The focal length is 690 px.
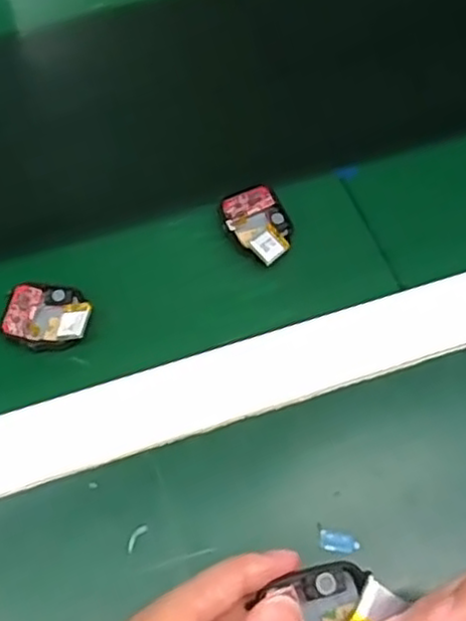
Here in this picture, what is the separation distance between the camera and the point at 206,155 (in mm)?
530

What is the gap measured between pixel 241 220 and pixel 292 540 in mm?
181

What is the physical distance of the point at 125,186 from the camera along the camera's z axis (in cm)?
51.8

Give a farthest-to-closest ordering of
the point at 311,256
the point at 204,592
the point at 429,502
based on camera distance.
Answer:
the point at 311,256 > the point at 429,502 > the point at 204,592

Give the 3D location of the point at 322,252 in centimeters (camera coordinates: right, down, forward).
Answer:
(5.4, -3.6, 42.1)

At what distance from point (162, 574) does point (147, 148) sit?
1.015 ft

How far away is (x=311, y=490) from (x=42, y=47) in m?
0.38

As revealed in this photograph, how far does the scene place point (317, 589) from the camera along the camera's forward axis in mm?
276

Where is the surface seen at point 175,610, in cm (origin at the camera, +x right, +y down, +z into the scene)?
(-2.0, 10.4, 25.2)

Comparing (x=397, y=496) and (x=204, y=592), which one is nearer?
(x=204, y=592)

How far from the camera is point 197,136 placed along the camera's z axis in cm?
52.9

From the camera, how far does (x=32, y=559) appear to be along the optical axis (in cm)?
33.4

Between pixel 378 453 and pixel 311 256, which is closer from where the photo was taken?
pixel 378 453

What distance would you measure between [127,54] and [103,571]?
1.210 ft

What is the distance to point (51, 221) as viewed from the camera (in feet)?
1.67

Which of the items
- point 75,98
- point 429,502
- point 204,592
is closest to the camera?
point 204,592

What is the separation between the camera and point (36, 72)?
516 mm

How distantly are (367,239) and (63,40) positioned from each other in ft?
0.94

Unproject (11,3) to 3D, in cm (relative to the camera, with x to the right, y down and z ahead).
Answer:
(-17.7, -24.4, 52.6)

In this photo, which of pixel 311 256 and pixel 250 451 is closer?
pixel 250 451

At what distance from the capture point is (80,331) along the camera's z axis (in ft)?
1.22

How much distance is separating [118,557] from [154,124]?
31.7 centimetres

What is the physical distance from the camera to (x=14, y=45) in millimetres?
518
